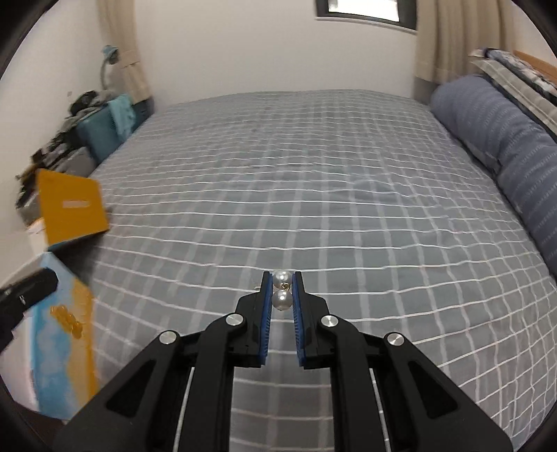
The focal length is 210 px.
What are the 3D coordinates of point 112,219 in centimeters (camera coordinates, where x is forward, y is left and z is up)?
(39.5, 41.5, 1.8)

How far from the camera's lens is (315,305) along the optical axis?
0.09m

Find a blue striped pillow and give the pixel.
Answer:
[494,132]

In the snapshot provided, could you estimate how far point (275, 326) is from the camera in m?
0.22

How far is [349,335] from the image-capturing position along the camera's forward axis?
0.07 meters

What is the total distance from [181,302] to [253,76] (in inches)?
40.73

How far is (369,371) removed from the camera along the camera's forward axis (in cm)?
5.2

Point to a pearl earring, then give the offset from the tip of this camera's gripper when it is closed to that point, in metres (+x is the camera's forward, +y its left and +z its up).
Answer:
(281,290), offset (-0.016, 0.003, 0.002)

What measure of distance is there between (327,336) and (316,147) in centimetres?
54.2

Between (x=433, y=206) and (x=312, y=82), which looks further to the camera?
(x=312, y=82)

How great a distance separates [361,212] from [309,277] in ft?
0.53

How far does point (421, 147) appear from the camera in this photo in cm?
53.8

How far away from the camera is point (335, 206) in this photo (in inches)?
14.59

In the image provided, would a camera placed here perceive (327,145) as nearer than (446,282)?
No

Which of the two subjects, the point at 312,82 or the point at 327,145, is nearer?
the point at 327,145

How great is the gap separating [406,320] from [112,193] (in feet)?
2.44

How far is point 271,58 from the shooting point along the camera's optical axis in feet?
2.56

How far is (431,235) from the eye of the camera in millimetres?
294

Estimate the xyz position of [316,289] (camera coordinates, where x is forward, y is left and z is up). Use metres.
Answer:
(0.251, -0.039, -0.076)

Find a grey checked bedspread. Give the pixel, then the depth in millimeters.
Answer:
(313, 181), 431 millimeters
